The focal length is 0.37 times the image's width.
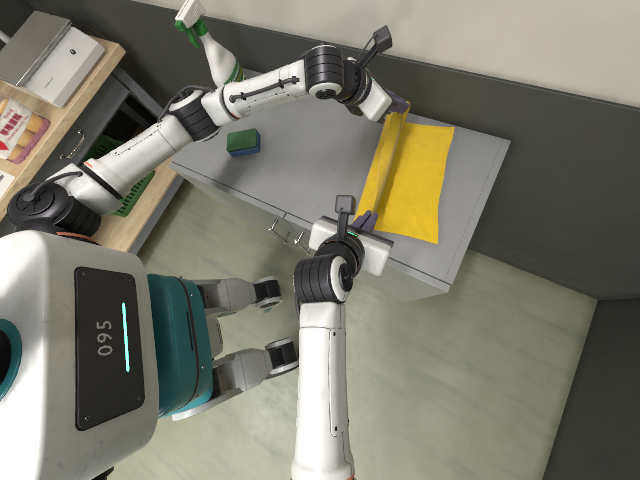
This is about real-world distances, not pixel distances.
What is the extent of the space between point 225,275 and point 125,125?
1.244m

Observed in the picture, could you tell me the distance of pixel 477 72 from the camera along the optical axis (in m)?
0.546

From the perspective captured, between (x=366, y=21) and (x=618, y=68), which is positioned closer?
(x=618, y=68)

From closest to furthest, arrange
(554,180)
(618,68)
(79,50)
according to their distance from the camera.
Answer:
(618,68), (554,180), (79,50)

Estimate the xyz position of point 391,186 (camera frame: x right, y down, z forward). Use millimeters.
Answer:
(186, -139, 671)

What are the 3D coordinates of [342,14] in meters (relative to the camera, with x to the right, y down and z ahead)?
(0.050, -0.497, 0.568)

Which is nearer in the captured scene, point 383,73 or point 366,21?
point 366,21

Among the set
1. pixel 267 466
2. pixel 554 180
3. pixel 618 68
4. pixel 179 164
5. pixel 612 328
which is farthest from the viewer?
pixel 267 466

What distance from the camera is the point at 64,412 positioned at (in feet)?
0.944

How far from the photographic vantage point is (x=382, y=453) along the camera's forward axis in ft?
4.037

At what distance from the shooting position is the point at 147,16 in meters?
0.877

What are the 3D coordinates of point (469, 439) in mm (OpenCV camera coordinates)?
(686, 916, 1184)

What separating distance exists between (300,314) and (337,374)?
7.7 cm

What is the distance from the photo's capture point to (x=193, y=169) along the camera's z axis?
809mm

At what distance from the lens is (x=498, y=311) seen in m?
1.297

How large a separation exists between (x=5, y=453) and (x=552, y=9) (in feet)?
2.985

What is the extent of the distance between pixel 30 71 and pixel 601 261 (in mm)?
2193

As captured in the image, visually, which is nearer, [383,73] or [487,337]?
[383,73]

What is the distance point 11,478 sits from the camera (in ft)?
0.834

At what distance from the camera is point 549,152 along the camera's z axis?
631mm

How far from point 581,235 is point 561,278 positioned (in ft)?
1.563

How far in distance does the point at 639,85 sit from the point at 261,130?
2.675 feet

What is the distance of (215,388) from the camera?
2.475ft
